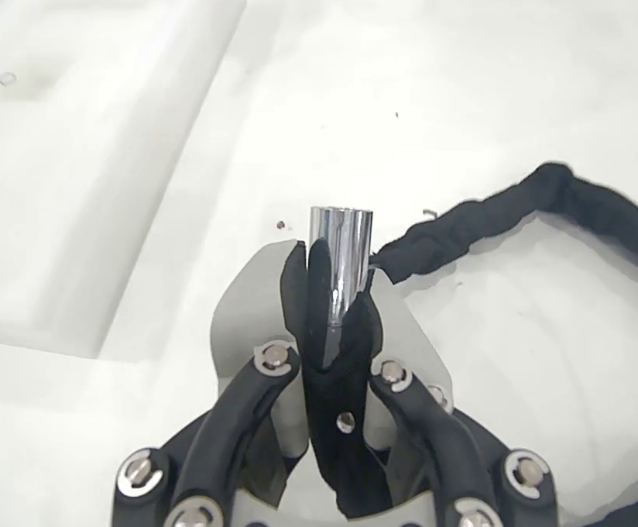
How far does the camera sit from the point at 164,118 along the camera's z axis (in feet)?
0.735

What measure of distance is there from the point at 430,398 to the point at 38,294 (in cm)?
16.0

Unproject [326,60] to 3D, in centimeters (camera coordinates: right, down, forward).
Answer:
(0.5, -14.5, 26.8)

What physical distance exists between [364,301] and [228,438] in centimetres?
5.4

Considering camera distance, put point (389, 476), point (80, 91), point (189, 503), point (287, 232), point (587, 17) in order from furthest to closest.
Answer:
point (587, 17) > point (80, 91) > point (287, 232) > point (389, 476) > point (189, 503)

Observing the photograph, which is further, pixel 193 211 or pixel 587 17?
pixel 587 17

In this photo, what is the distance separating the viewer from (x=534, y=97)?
9.26 inches

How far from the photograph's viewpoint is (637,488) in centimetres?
13.1

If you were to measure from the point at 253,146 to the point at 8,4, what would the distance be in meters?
0.254

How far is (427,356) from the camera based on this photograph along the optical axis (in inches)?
3.70

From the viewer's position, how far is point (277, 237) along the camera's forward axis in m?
0.202

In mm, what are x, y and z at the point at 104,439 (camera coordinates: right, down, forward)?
(-94, 77, 160)

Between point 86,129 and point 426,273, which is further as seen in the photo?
point 86,129

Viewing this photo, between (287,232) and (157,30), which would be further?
(157,30)

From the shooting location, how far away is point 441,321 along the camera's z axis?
0.172m

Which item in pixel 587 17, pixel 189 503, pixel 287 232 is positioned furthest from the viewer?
pixel 587 17

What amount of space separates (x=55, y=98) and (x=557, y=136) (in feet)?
1.005

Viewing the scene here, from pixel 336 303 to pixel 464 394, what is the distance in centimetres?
8.7

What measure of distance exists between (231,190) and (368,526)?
19.4 cm

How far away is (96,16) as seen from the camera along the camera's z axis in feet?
0.877

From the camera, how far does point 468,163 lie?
0.705ft

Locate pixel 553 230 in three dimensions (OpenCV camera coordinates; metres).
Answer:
(0.124, -0.018, 0.188)

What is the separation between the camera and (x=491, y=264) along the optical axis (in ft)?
0.599
